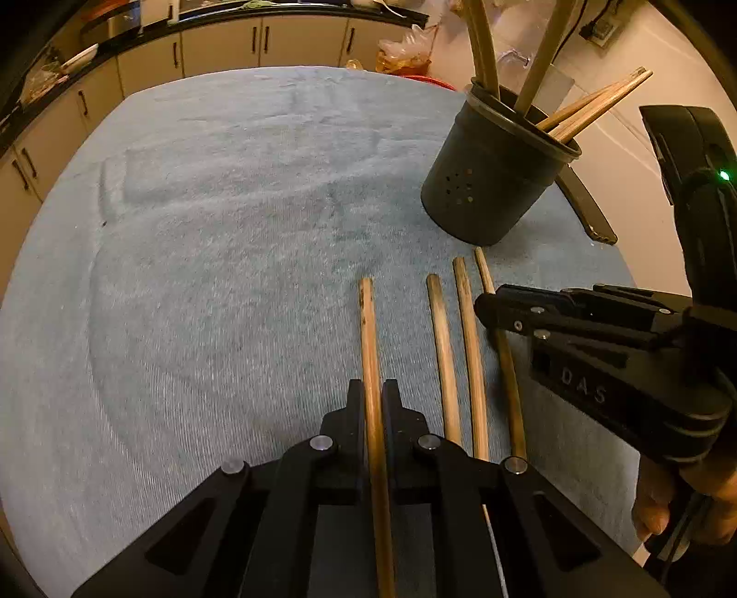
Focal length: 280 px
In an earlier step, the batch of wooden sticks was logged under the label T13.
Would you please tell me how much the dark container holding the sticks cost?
I'm sorry, but I can't tell its price from the photo.
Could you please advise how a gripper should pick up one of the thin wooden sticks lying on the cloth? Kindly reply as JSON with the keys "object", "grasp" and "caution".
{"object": "thin wooden stick", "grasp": "close the jaws across its narrow width, near the middle", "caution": "use gentle force and avoid nudging the neighbouring sticks"}
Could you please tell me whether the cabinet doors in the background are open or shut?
They are shut.
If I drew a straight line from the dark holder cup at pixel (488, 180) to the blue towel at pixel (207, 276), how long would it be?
About 165 mm
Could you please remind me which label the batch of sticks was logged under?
Label T13
